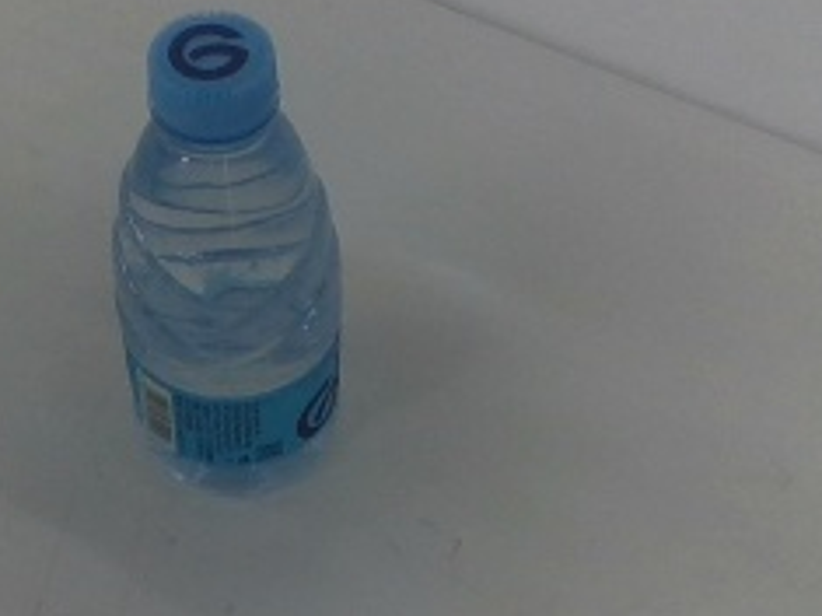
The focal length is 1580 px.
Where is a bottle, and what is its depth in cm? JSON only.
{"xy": [225, 243], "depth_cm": 40.5}
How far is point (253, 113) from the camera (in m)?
0.37
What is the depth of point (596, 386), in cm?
51.2
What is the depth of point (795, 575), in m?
0.47
